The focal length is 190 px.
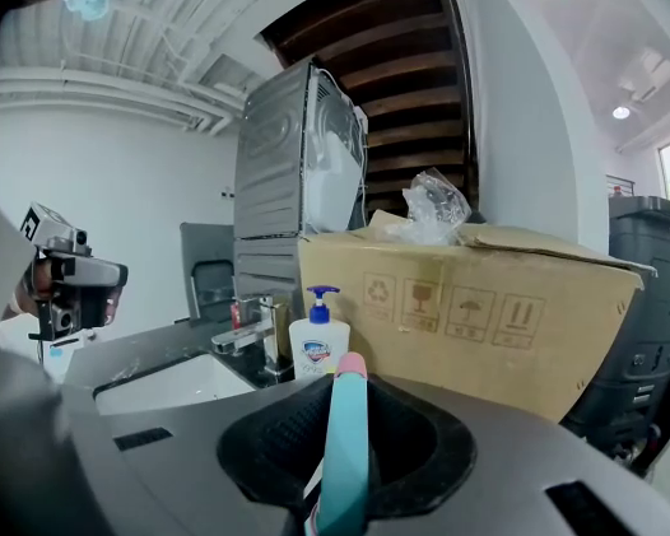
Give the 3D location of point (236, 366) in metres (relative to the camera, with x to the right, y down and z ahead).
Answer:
(-0.237, 0.226, 0.404)

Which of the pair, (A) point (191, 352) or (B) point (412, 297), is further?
(A) point (191, 352)

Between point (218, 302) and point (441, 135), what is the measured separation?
270.2cm

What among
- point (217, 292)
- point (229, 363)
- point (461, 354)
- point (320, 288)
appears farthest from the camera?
point (217, 292)

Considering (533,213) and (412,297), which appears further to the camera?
(533,213)

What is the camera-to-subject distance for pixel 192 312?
1.790 metres

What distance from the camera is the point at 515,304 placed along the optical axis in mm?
154

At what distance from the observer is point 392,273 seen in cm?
24.2

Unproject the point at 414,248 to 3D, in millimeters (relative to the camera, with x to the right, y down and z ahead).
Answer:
(96, -24, 221)

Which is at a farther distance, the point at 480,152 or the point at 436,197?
the point at 480,152

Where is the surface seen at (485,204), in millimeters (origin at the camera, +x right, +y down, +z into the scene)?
(1280, -570, 1319)

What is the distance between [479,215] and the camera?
917 mm

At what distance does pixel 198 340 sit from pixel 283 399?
62.8cm

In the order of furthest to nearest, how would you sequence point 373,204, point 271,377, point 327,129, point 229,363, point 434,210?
point 373,204
point 327,129
point 229,363
point 271,377
point 434,210

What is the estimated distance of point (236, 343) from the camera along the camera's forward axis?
0.297 metres

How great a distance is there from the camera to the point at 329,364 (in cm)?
26.5

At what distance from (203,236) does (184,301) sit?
2.309 feet

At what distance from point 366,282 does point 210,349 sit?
0.478 meters

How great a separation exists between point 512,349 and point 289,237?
736mm

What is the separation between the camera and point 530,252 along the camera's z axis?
138mm

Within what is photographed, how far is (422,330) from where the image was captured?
0.750 ft

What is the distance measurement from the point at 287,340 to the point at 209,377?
0.288 metres

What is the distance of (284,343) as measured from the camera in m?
0.369
